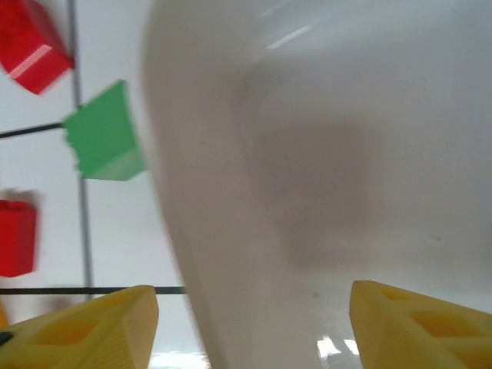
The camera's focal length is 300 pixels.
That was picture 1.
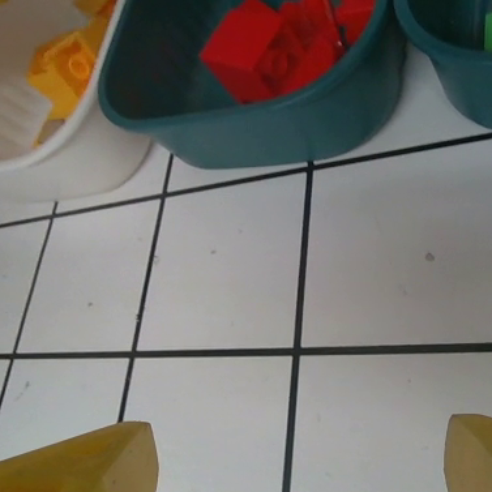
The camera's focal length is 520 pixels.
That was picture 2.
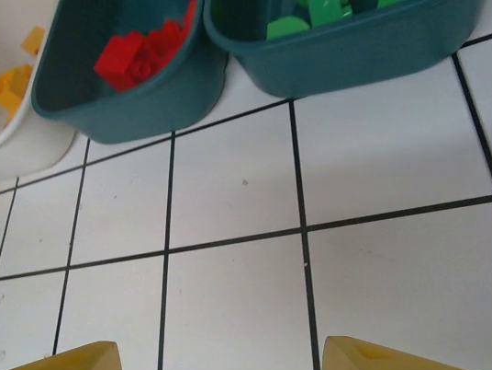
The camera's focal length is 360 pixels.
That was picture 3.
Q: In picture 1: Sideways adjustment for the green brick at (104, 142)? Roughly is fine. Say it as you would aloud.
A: Left: three inches.
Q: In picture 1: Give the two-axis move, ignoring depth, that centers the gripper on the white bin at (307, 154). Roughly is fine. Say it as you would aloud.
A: Right: one inch, up: one inch.
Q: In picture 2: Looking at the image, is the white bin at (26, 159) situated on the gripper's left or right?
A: Left.
